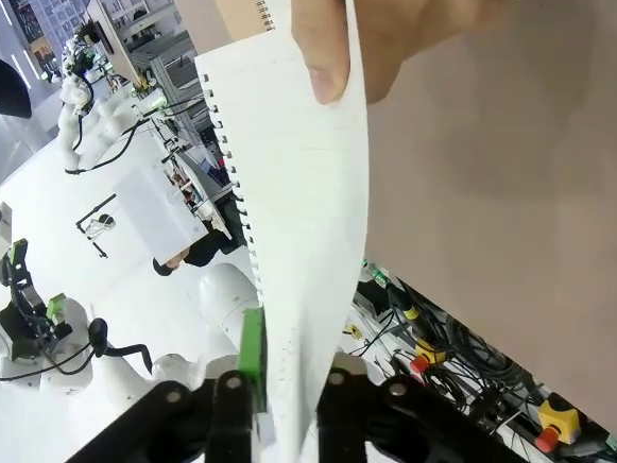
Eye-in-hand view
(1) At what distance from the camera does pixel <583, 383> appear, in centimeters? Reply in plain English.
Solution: Looking through the camera, pixel <583, 383> is about 29.0 cm away.
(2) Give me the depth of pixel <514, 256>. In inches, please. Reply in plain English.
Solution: The depth of pixel <514, 256> is 11.7 in.
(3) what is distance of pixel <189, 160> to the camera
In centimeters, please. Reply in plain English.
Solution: Pixel <189, 160> lies at roughly 239.3 cm from the camera.
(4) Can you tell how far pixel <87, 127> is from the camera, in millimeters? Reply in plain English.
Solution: Pixel <87, 127> is at a depth of 2056 mm.
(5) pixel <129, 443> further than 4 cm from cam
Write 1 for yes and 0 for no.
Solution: 1
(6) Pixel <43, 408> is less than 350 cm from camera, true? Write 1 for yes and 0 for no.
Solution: 1
